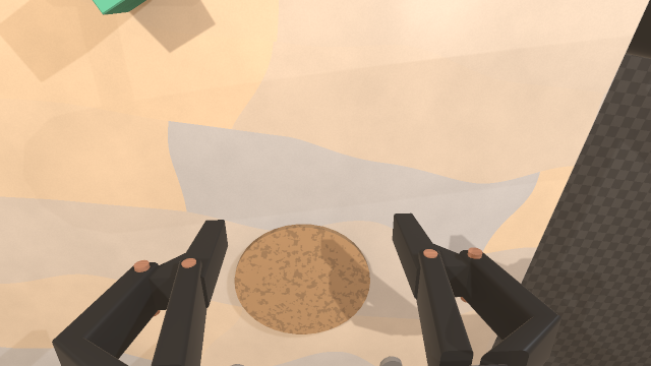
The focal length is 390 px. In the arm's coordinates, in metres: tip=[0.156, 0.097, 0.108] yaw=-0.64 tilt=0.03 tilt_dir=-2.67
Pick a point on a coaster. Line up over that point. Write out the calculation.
Coaster: pixel (302, 279)
Where the gripper would land: (309, 160)
Gap right in the picture ≈ -0.007 m
Gap up in the picture ≈ -0.084 m
Picture right, in the arm's axes = (cos(yaw), sin(yaw)) = (cos(-0.64), sin(-0.64)) = (0.802, -0.597)
Picture up, in the arm's axes = (-sin(yaw), cos(yaw)) = (0.597, 0.802)
Move = gap right × picture right + gap up × picture up = -0.007 × (0.802, -0.597) + (-0.084) × (0.597, 0.802) = (-0.056, -0.063) m
Goal = tip + move = (0.156, 0.097) + (-0.056, -0.063) = (0.100, 0.034) m
Length of the move = √((-0.056)² + (-0.063)²) = 0.084 m
Already lined up (within 0.02 m)? 0.084 ≥ 0.02, so no
